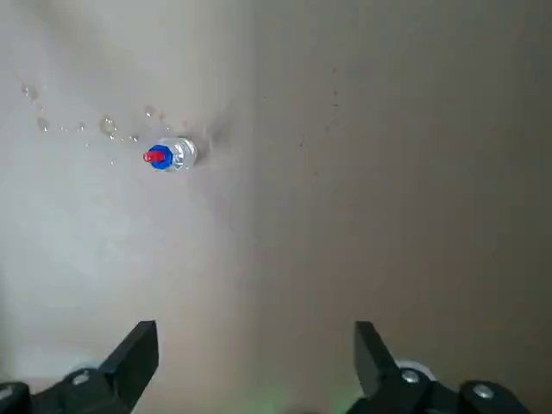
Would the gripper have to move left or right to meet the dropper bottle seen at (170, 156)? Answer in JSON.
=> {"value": "left"}
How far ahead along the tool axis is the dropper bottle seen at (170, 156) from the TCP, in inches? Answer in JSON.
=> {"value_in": 13.4}
